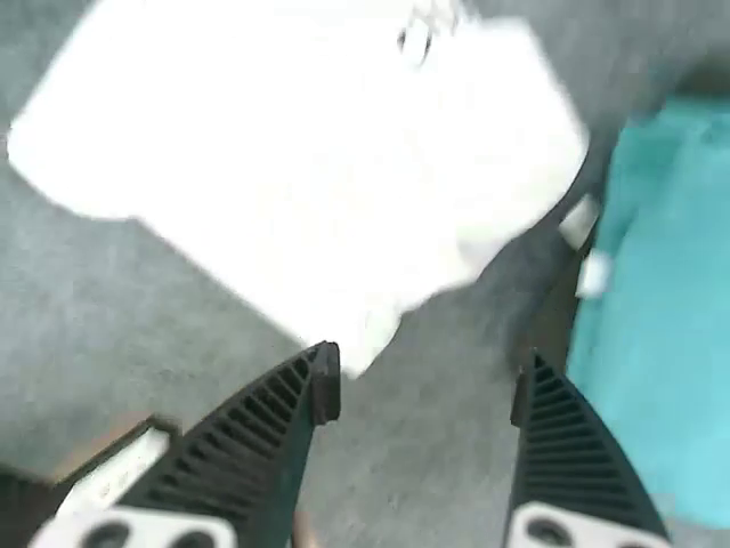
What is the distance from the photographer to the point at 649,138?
19.7 centimetres

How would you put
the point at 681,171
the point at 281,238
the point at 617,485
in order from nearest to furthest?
1. the point at 617,485
2. the point at 681,171
3. the point at 281,238

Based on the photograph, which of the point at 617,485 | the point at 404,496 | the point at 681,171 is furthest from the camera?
the point at 404,496

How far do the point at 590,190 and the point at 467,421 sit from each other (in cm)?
12.3

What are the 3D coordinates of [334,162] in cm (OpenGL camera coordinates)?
(-1.7, 4.6, -21.0)

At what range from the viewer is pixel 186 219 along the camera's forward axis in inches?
8.45

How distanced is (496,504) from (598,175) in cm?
17.3

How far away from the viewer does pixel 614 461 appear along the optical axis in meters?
0.089

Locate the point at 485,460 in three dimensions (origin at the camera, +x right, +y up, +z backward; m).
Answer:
(0.055, -0.094, -0.262)

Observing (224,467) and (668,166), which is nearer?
(224,467)

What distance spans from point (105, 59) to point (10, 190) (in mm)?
67

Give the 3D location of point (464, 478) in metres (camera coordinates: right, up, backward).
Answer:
(0.045, -0.105, -0.264)

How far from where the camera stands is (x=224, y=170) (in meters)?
0.209

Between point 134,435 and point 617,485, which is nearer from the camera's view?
point 617,485

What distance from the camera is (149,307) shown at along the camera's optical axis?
0.741 ft

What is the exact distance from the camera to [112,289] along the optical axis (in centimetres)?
22.2

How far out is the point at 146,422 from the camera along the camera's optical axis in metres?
0.241

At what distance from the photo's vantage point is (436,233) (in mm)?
220

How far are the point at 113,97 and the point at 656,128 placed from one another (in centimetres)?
20.8

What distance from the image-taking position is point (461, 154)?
213 mm

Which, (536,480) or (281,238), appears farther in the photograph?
(281,238)

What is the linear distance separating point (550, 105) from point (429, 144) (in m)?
0.052

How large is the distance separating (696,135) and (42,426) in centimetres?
29.9
